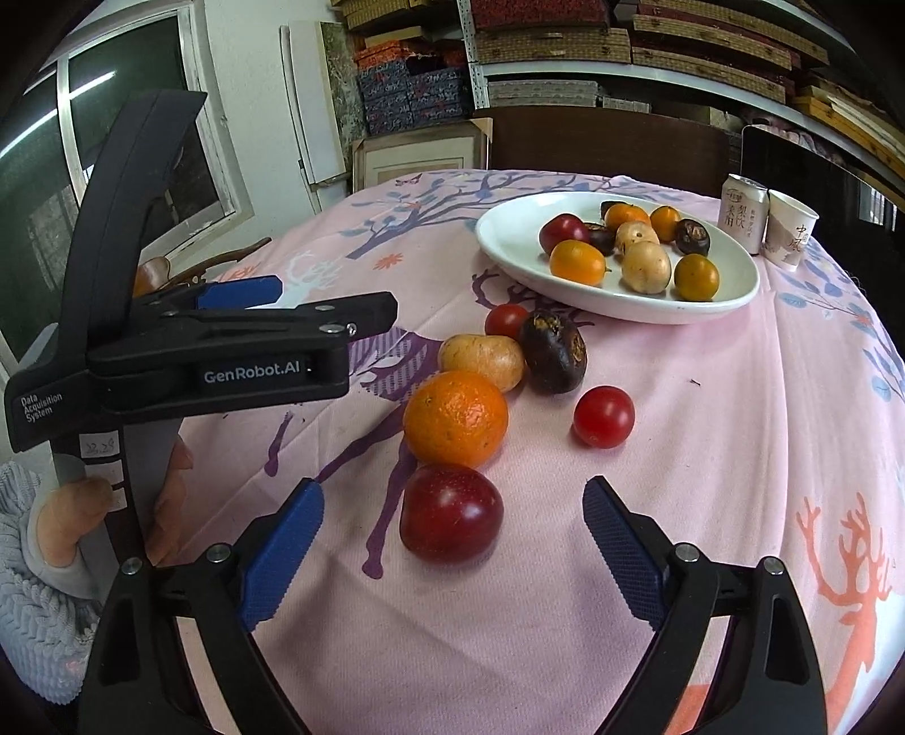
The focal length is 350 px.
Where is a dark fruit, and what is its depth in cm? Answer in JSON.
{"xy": [551, 340], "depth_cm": 16.4}
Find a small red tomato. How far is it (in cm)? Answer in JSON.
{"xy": [604, 411], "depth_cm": 14.5}
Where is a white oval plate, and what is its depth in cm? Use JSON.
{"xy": [507, 230], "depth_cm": 31.0}
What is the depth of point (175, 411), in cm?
7.0
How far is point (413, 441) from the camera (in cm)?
14.2
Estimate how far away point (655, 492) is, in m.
0.134
